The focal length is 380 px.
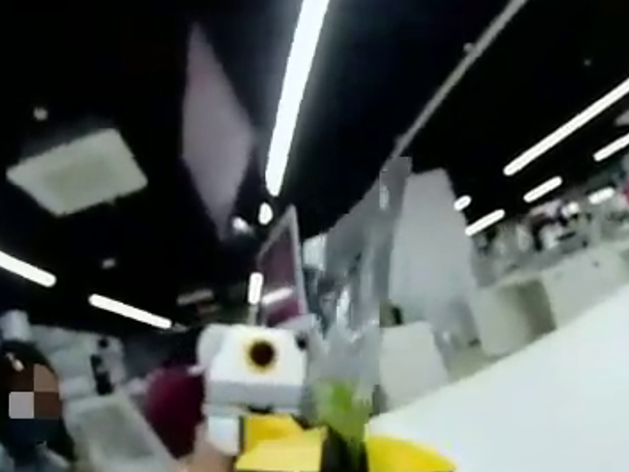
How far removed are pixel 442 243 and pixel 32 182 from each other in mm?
4285

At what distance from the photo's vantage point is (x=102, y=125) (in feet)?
7.127

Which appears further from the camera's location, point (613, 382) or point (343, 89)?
point (343, 89)

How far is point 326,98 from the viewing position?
332.7 centimetres

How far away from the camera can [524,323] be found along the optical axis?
3025 millimetres

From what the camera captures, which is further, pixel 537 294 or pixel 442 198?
pixel 442 198

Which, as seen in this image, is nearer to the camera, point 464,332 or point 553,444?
point 553,444

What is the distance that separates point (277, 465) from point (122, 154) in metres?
2.831

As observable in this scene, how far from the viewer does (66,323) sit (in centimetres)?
458.8

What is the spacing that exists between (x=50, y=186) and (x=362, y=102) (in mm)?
2843

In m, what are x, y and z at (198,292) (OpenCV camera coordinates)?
(-1.681, 0.796, 5.253)

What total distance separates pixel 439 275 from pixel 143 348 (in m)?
4.001

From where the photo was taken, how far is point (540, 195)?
438.0 centimetres

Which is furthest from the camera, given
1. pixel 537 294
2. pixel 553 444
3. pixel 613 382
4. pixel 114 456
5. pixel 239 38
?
pixel 537 294

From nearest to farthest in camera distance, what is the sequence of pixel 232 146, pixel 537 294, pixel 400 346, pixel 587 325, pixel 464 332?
pixel 587 325 < pixel 232 146 < pixel 400 346 < pixel 537 294 < pixel 464 332

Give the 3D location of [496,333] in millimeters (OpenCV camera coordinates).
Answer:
(1697, 904, 3172)

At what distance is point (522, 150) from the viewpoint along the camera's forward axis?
14.527 feet

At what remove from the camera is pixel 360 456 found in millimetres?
89

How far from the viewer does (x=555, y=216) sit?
13.255 feet

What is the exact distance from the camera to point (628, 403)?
9.53 inches

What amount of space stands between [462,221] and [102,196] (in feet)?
13.020

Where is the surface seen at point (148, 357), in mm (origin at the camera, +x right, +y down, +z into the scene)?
(-2290, 1592, 4625)

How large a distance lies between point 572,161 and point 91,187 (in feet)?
17.796
